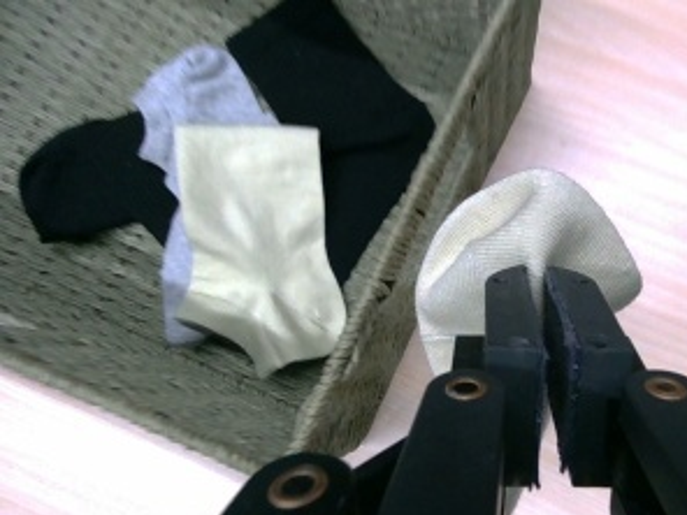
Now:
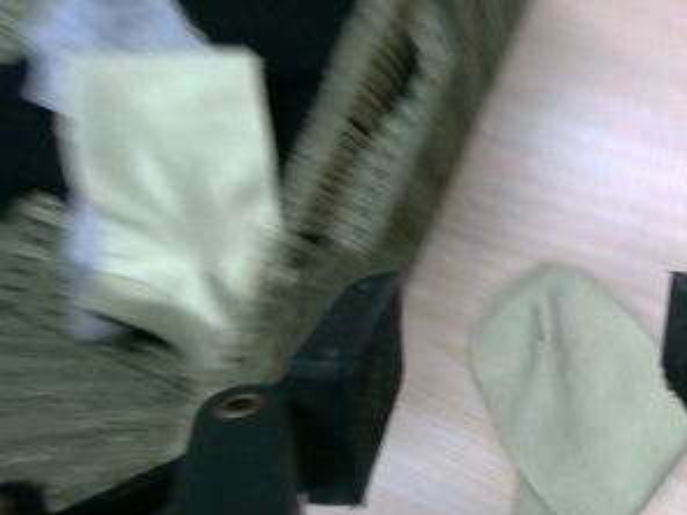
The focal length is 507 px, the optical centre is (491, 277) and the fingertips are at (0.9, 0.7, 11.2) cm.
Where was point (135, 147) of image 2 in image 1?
[223, 196]
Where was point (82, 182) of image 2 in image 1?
[178, 220]
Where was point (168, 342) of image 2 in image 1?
[240, 347]
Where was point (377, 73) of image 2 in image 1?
[431, 177]
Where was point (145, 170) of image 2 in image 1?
[229, 214]
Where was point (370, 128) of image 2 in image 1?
[424, 211]
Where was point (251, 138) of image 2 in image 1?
[310, 193]
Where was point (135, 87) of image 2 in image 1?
[223, 150]
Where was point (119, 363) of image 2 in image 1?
[193, 361]
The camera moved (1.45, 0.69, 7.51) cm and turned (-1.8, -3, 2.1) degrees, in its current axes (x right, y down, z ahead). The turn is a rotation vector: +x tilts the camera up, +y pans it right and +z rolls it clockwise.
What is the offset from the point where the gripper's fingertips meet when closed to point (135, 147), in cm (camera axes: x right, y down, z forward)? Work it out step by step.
Same point in image 1: (223, 196)
Lens distortion: small
With the camera's turn undone = (223, 196) rotated by (1.8, 3, -2.1) degrees = (252, 191)
Shift in x = 252 − 135 = 117 px
Pixels from centre = 252 − 491 = -239 px
Depth = (focal length × move right − pixels from centre × move ahead) / shift = (507 × 1.45 − (-239) × 7.51) / 117 = (735.15 − (-1794.89)) / 117 = 2530.04 / 117 = 21.6 cm
Right of the camera ≈ -15.4 cm
Down from the camera ≈ -5.6 cm
From the fingertips = (right, down, depth) − fingertips = (-15.4, -5.6, 21.6) − (0.9, 0.7, 11.2) = (-16.3, -6.3, 10.4) cm
Would the fingertips close on that exact spot? no
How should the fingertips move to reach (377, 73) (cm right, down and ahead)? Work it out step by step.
Same point in image 1: (431, 177)
Lens distortion: small
With the camera's turn undone = (431, 177) rotated by (1.8, 3, -2.1) degrees = (454, 163)
Shift in y = 163 − 73 = 90 px
Pixels from centre = 163 − 277 = -114 px
Depth = (focal length × move down − pixels from centre × move ahead) / shift = (507 × 0.69 − (-114) × 7.51) / 90 = (349.83 − (-856.14)) / 90 = 1205.97 / 90 = 13.4 cm
Right of the camera = (x − centre x) × depth / focal length = (377 − 491) × 13.4 / 507 = -3.0 cm
Down from the camera = (y − centre y) × depth / focal length = (73 − 277) × 13.4 / 507 = -5.4 cm
From the fingertips = (right, down, depth) − fingertips = (-3.0, -5.4, 13.4) − (0.9, 0.7, 11.2) = (-3.9, -6.1, 2.2) cm
Would the fingertips close on that exact spot? no
